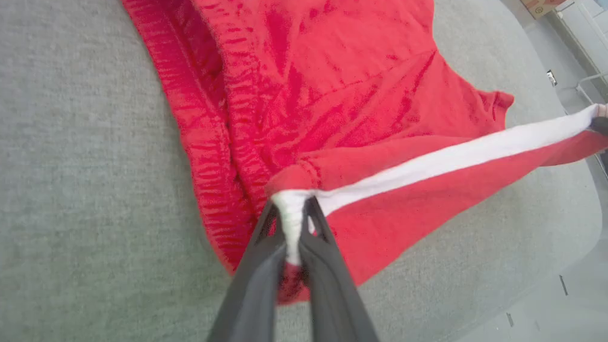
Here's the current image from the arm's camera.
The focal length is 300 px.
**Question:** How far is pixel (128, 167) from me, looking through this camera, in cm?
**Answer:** I'd estimate 11.6 cm.

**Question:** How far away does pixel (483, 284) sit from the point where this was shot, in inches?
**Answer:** It's 9.4 in away.

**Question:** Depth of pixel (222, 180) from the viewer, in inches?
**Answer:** 5.1 in.

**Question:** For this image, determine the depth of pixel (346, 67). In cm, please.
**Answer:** 19.6 cm from the camera.

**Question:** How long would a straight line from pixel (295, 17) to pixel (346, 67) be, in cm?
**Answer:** 4.5 cm or so.

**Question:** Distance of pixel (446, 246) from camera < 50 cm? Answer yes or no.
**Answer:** yes

